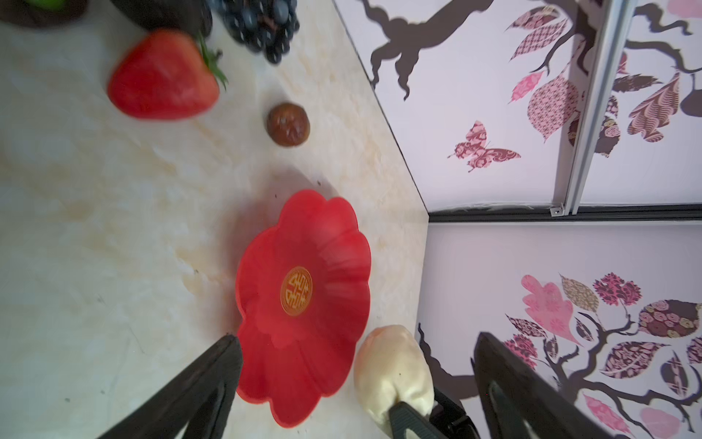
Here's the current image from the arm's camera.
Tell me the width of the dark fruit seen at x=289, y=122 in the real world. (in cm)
Around 5.1 cm, I'd say.

